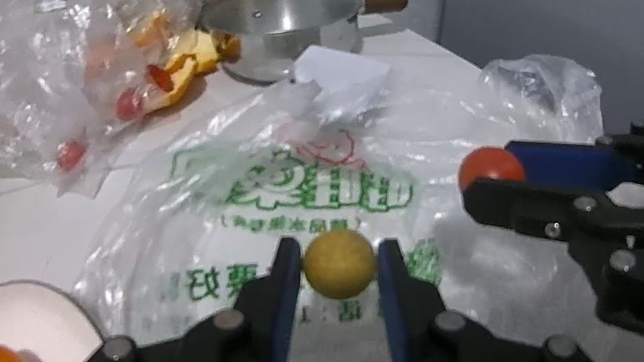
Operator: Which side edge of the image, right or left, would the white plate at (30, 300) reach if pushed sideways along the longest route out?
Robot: Right
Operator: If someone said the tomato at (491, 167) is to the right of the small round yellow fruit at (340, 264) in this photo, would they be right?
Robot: Yes
